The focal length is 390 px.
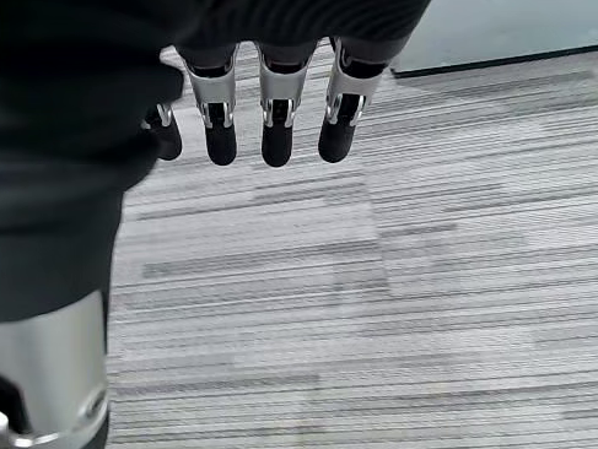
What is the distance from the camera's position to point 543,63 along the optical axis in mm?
829

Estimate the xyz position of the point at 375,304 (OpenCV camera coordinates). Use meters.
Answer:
(0.118, 0.128, 0.631)

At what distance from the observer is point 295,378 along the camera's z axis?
1.916 ft

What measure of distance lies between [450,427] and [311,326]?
0.743 ft

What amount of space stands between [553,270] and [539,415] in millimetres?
215

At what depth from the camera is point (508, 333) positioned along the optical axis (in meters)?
0.605

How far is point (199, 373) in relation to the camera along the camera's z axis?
0.589 meters

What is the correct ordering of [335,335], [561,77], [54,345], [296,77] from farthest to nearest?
[561,77] → [335,335] → [296,77] → [54,345]

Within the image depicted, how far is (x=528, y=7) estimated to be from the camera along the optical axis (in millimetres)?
725

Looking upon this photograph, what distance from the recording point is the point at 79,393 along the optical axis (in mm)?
71

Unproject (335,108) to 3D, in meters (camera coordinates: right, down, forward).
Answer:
(0.013, -0.043, 0.152)

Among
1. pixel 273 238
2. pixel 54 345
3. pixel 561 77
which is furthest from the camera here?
pixel 561 77

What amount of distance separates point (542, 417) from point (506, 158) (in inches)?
16.40

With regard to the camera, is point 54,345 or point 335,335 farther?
point 335,335

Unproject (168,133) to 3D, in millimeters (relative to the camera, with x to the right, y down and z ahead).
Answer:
(-51, -36, 148)

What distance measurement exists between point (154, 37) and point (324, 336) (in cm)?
59.1

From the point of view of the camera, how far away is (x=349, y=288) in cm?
64.5

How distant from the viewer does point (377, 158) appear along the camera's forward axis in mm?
754

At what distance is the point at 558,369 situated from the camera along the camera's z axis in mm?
581

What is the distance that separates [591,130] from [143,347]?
85.6 cm

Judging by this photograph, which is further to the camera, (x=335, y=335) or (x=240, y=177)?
(x=240, y=177)

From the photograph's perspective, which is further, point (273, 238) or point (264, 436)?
point (273, 238)

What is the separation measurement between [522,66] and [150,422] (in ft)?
3.042
